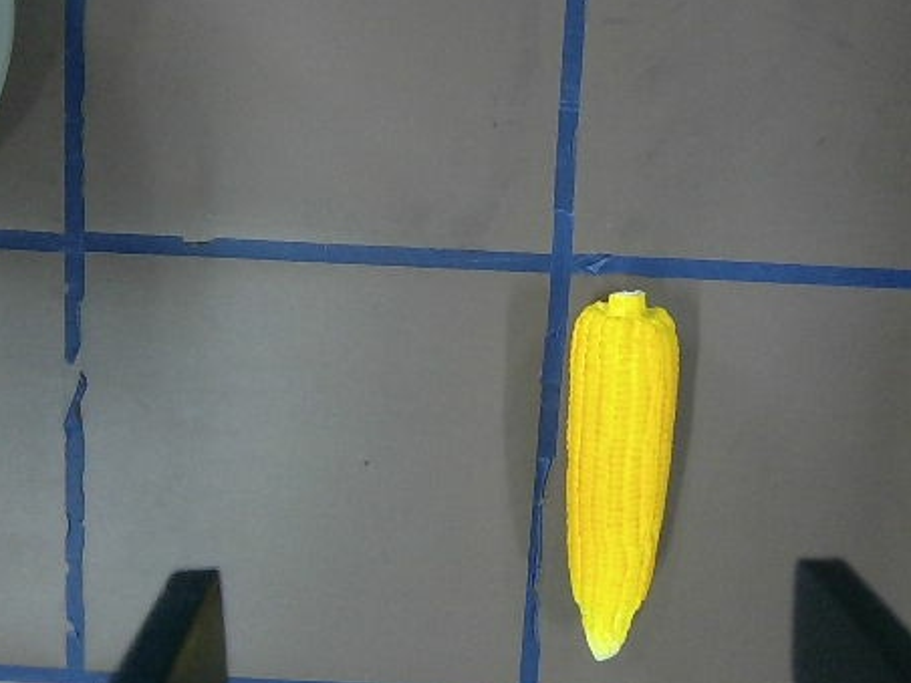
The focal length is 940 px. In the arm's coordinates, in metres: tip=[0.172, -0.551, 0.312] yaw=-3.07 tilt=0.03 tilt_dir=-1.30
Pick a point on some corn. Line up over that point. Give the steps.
Corn: at (623, 371)
Spot straight below the gripper: (467, 318)
Error right in the image ~ 0.070 m
Error up in the image ~ -0.019 m
Image right, in the arm's axes = (cos(yaw), sin(yaw)) = (cos(-3.07), sin(-3.07)) = (-0.997, -0.072)
Image up, in the arm's axes = (-sin(yaw), cos(yaw)) = (0.072, -0.997)
Move = error right * image right + error up * image up = 0.070 * (-0.997, -0.072) + (-0.019) * (0.072, -0.997) = (-0.071, 0.014) m
New position = tip + move = (0.172, -0.551) + (-0.071, 0.014) = (0.101, -0.537) m
Distance to move = sqrt((-0.071)**2 + 0.014**2) = 0.072 m
Lined up to begin with (within 0.02 m)? 0.072 >= 0.02, so no
